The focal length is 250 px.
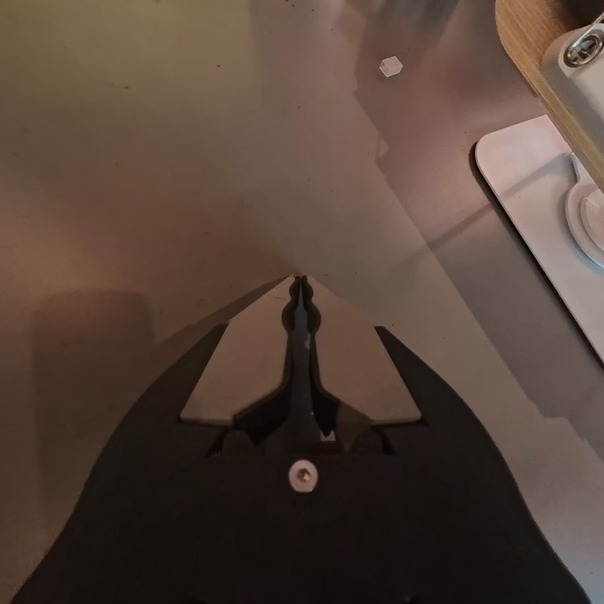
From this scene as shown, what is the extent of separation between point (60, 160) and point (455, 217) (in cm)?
25.6

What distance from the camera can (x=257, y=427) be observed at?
69mm

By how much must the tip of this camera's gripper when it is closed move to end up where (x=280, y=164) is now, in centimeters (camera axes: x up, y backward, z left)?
(7.9, -1.8, 1.4)

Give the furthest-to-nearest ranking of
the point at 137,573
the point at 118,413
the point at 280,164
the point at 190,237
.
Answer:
1. the point at 280,164
2. the point at 190,237
3. the point at 118,413
4. the point at 137,573

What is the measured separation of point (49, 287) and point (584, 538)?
337 mm

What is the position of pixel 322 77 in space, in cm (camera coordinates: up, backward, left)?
(17.4, -19.6, -1.6)

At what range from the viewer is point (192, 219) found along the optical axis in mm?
150

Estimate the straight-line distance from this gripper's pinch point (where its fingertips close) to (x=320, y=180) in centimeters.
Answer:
7.4

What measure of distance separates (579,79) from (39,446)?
0.913 ft

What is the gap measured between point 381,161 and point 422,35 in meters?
0.154

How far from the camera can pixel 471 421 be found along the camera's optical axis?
6.4 cm

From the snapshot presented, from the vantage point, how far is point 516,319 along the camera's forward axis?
0.182m

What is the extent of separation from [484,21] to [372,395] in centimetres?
39.8

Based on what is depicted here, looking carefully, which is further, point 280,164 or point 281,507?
point 280,164

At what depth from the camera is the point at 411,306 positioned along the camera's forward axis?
16.7cm

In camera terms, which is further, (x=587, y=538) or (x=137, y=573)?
(x=587, y=538)

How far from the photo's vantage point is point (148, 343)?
0.428 ft

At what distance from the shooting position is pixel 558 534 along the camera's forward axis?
0.498ft

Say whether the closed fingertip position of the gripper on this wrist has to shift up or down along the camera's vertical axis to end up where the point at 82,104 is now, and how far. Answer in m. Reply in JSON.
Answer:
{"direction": "up", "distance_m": 0.104}

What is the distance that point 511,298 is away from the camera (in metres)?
0.185

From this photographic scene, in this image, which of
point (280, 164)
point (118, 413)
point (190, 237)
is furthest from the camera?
point (280, 164)

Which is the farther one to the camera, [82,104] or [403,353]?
[82,104]

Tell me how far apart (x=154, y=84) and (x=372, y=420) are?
0.229 meters

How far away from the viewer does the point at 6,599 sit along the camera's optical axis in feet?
0.326

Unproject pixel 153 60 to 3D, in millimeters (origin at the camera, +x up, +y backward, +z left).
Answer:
(160, -168, 99)

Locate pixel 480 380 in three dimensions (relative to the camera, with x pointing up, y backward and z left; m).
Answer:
(-0.051, -0.165, -0.116)

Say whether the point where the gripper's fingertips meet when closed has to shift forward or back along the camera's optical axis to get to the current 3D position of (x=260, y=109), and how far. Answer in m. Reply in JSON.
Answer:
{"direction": "forward", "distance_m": 0.025}
